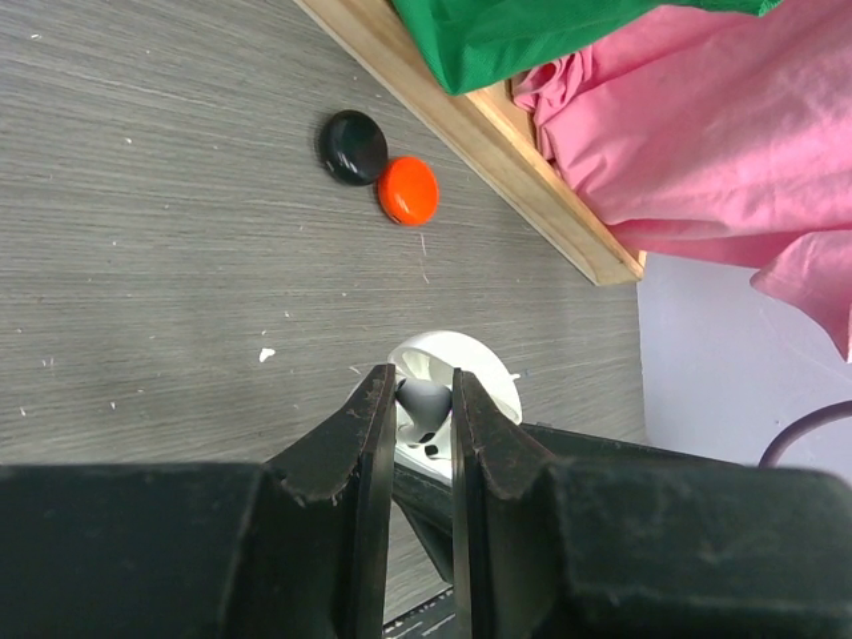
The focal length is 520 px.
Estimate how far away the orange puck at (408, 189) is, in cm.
36.2
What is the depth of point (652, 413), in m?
0.705
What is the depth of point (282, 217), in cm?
31.6
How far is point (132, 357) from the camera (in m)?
0.254
